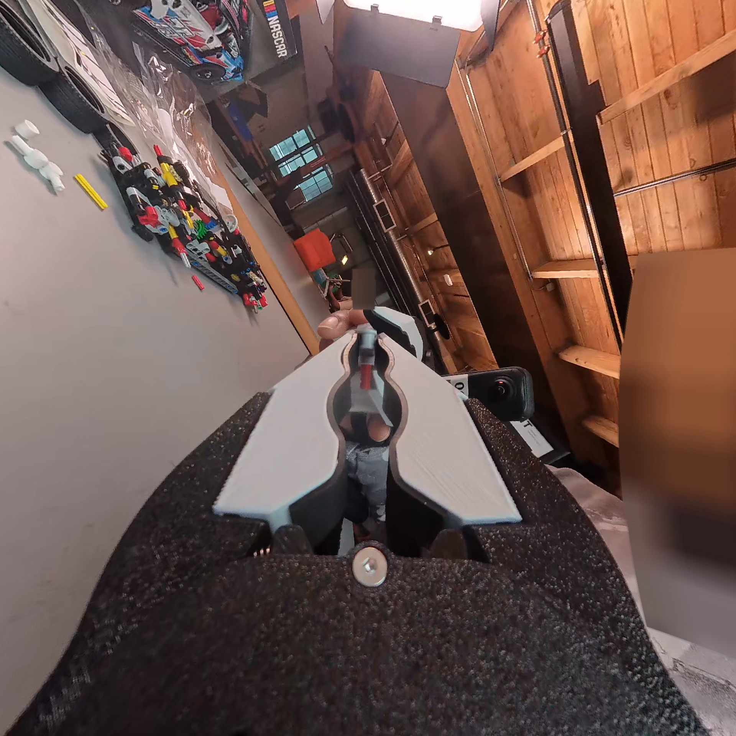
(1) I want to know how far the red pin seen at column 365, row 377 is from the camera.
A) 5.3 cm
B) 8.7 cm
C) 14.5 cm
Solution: C
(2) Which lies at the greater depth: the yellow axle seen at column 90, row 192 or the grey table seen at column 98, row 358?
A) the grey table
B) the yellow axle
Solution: B
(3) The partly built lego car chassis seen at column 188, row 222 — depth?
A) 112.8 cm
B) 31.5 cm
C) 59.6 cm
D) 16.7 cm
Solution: B
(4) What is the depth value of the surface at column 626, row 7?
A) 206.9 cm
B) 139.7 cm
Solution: A
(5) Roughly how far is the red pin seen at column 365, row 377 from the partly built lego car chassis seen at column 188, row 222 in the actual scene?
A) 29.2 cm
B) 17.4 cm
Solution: A
